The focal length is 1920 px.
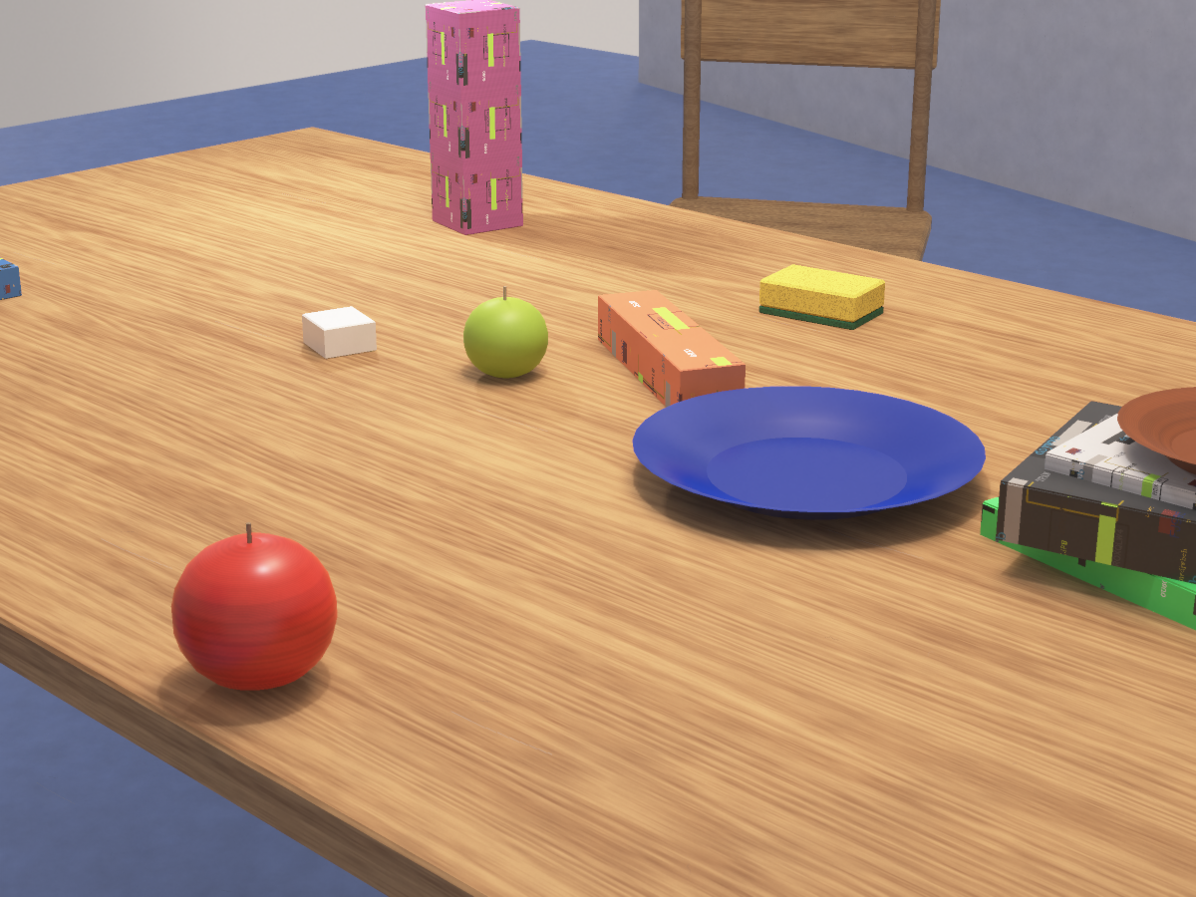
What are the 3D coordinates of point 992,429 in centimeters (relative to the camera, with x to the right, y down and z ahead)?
(26.7, -1.3, 130.2)

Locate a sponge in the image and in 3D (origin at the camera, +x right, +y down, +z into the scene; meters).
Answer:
(822, 296), at (0.177, -0.120, 1.512)

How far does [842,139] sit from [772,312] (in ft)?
14.62

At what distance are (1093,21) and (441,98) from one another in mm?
3540

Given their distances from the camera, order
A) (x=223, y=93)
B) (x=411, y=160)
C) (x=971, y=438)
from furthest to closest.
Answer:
(x=223, y=93) > (x=411, y=160) > (x=971, y=438)

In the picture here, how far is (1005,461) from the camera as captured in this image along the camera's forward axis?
1.25m

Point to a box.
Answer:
(666, 347)

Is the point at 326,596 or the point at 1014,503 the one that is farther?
the point at 1014,503

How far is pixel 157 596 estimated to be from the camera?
1058mm

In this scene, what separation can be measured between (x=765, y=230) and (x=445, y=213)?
0.30m

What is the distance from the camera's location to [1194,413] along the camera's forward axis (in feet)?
3.64

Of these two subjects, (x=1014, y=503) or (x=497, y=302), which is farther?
(x=497, y=302)

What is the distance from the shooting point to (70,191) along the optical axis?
1.94 metres

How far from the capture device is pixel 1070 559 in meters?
1.08

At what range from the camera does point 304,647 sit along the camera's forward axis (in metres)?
0.93

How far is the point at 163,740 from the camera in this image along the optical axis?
94.2 cm

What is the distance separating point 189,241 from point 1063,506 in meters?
0.97

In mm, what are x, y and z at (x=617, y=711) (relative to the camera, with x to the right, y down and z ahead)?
(9, 128, 937)

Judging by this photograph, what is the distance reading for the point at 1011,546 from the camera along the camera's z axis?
111.7 centimetres
